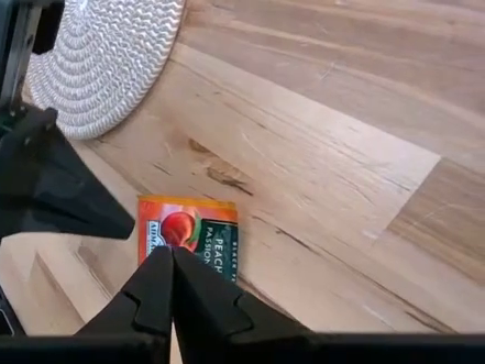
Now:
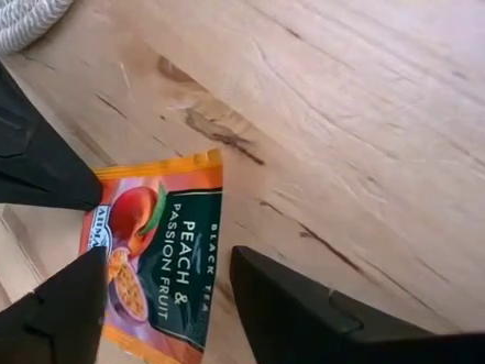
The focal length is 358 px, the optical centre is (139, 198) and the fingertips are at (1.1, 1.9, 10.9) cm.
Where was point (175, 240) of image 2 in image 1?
[211, 249]
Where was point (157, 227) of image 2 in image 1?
[198, 240]
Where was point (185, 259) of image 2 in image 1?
[218, 260]
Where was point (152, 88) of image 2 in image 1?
[186, 157]
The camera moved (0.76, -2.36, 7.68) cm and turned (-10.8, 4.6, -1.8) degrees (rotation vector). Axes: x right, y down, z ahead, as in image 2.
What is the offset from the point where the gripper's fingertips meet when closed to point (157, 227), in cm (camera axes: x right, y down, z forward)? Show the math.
In image 1: (198, 240)
Lens distortion: small
Without the rotation = (198, 240) rotated by (10.8, -4.6, 1.8) degrees = (168, 174)
Disparity in y = 174 - 227 = -53 px
Pixels from centre = 174 - 198 = -24 px
Depth = (focal length * move down - pixels from centre * move ahead) / disparity = (358 * (-2.36) - (-24) * 7.68) / (-53) = (-844.88 - (-184.32)) / (-53) = -660.56 / (-53) = 12.5 cm
Right of the camera = (x - centre x) * depth / focal length = (157 - 139) * 12.5 / 358 = 0.6 cm
Down from the camera = (y - centre y) * depth / focal length = (227 - 198) * 12.5 / 358 = 1.0 cm
Offset = (right, down, depth) - fingertips = (0.6, 1.0, 12.5) - (1.1, 1.9, 10.9) = (-0.5, -0.9, 1.6) cm
Between the fingers? no
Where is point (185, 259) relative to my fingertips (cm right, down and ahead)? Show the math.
In image 1: (218, 260)
Lens distortion: small
Without the rotation = (218, 260) rotated by (10.8, -4.6, 1.8) degrees = (186, 193)
Disparity in y = 193 - 259 = -66 px
Pixels from centre = 193 - 198 = -5 px
Depth = (focal length * move down - pixels from centre * move ahead) / disparity = (358 * (-2.36) - (-5) * 7.68) / (-66) = (-844.88 - (-38.4)) / (-66) = -806.48 / (-66) = 12.2 cm
Right of the camera = (x - centre x) * depth / focal length = (185 - 139) * 12.2 / 358 = 1.6 cm
Down from the camera = (y - centre y) * depth / focal length = (259 - 198) * 12.2 / 358 = 2.1 cm
Offset = (right, down, depth) - fingertips = (1.6, 2.1, 12.2) - (1.1, 1.9, 10.9) = (0.5, 0.2, 1.3) cm
Between the fingers? maybe
